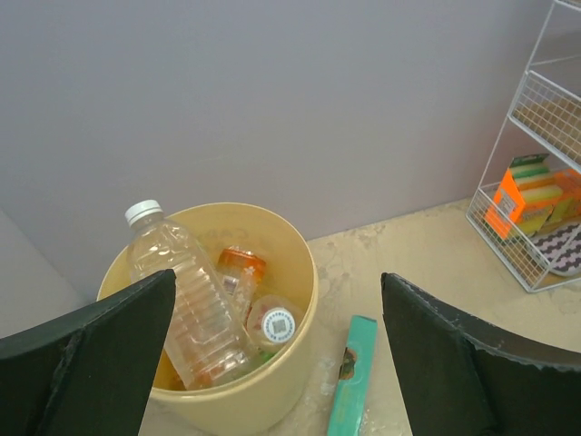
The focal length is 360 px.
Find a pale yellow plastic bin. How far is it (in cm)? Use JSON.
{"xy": [249, 404], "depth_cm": 35.4}
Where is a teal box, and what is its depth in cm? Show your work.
Position in the image: (349, 394)
Edge pixels: (339, 374), (369, 380)
Size in pixels = sqrt((369 - 339)^2 + (380 - 374)^2) = 31 px
True size ≈ 4.1 cm
Distance from the camera = focal length * true size / size in pixels = 360 * 4.1 / 31 = 47.6 cm
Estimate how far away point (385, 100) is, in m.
0.56
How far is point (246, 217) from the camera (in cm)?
46.7
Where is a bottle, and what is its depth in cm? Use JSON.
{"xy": [211, 350], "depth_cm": 36.1}
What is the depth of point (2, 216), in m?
0.49
